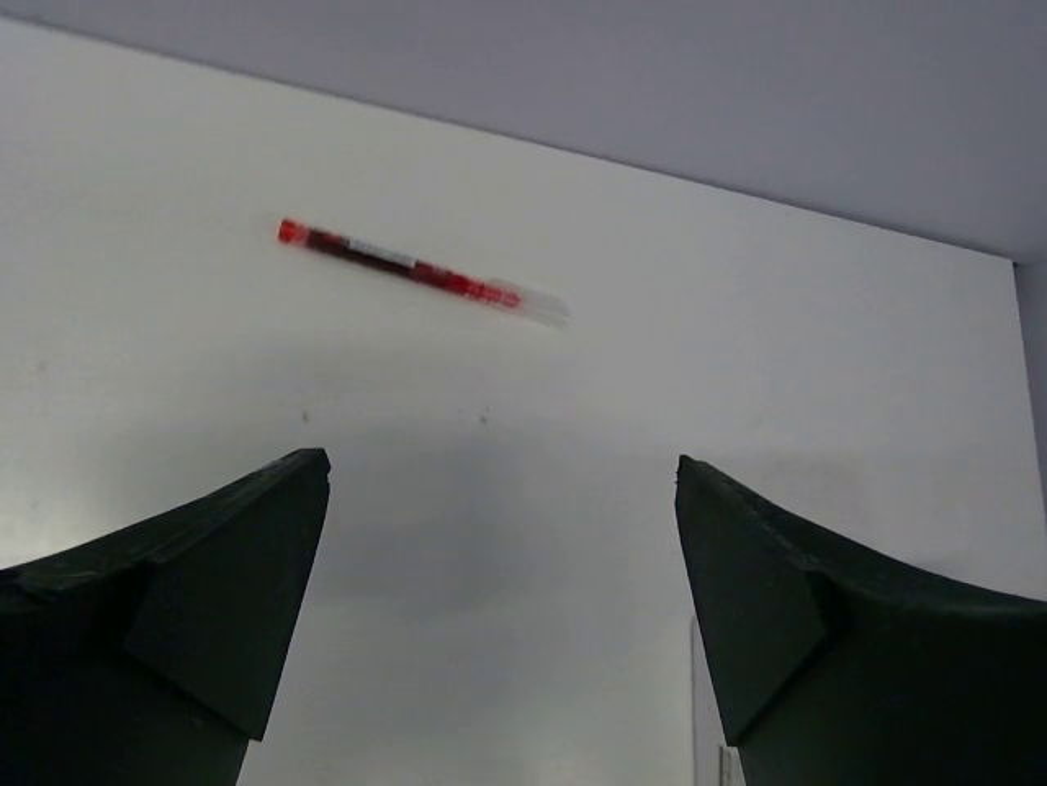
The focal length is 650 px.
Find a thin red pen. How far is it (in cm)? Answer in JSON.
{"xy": [417, 271], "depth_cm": 29.2}
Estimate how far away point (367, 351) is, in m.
0.28
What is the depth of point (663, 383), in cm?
35.5
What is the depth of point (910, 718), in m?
0.06
